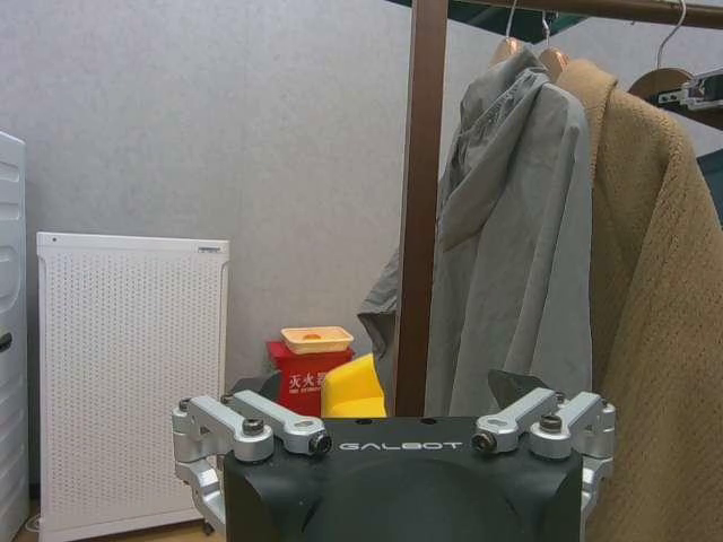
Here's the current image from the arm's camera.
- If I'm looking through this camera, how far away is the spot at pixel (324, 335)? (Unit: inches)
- 77.0 in
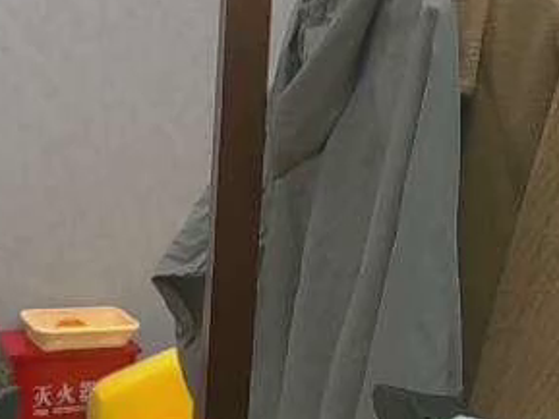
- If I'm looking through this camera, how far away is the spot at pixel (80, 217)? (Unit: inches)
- 80.3 in
